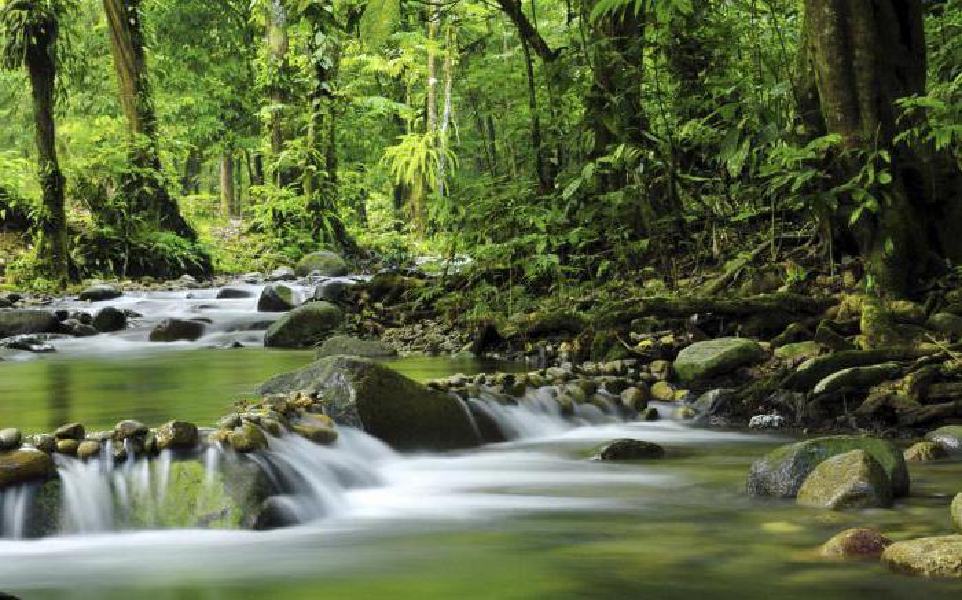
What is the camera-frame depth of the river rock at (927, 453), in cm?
450.4
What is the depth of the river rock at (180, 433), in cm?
395.5
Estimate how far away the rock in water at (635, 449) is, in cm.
502.3
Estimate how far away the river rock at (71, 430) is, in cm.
401.2
